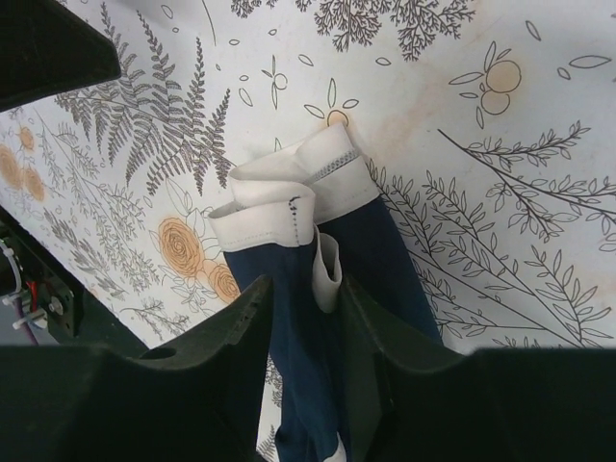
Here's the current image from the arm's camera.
### What is the depth value of the spot at (207,144)?
[a] 19.4cm [b] 11.3cm
[a]

### Which one is closer to the lens, the spot at (332,342) or the spot at (220,262), in this image?
[a] the spot at (332,342) [b] the spot at (220,262)
[a]

### If you measured straight from the spot at (198,217) to the spot at (391,155) with a ruler, what would you get?
[a] 17.2cm [b] 12.0cm [c] 8.3cm
[b]

### So how far away from us is the spot at (526,251) in this picture?
[a] 8.9cm [b] 13.2cm
[b]

### the spot at (601,102) further from lens than the spot at (391,155)
[a] No [b] Yes
[a]

### Roughly how far is the spot at (526,251) from the spot at (207,144) in the actual scene?
[a] 15.2cm [b] 30.5cm
[a]

### Please report the distance between the lens and the spot at (198,217).
[a] 30.6cm [b] 43.3cm [c] 15.3cm [d] 21.6cm
[d]

### Tell me how far it is between the spot at (601,102) and the spot at (332,342).
[a] 11.9cm [b] 5.1cm [c] 7.7cm [d] 3.3cm
[a]

